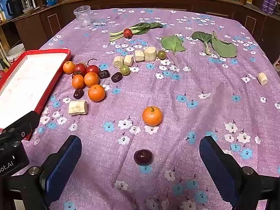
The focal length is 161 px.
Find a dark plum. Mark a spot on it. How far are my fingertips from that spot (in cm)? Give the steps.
Where the fingertips would meet: at (141, 137), depth ≈ 12.9 cm
Dark plum: at (143, 157), depth ≈ 22.5 cm
Forward = object depth - fingertip depth = 22.5 - 12.9 = 9.6 cm
Right of the fingertips ≈ 0.4 cm
Down from the fingertips ≈ 5.9 cm
Straight-line distance = sqrt(forward^2 + right^2 + down^2) = sqrt(9.6^2 + 0.4^2 + 5.9^2) = 11.3 cm
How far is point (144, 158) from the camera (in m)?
0.225
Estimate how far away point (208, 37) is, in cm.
50.9
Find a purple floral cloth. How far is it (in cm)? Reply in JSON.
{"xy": [187, 101], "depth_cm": 32.5}
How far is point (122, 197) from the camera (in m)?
0.188
